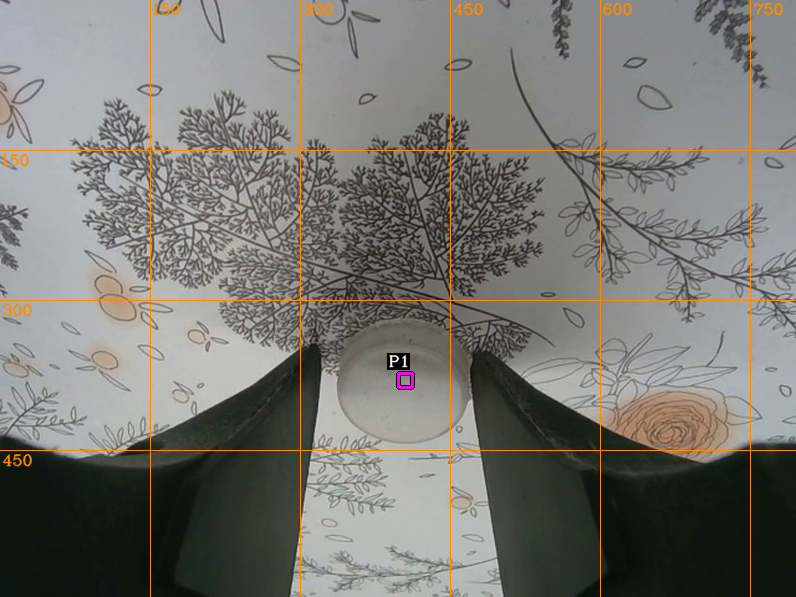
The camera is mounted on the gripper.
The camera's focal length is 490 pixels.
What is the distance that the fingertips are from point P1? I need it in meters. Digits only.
0.009
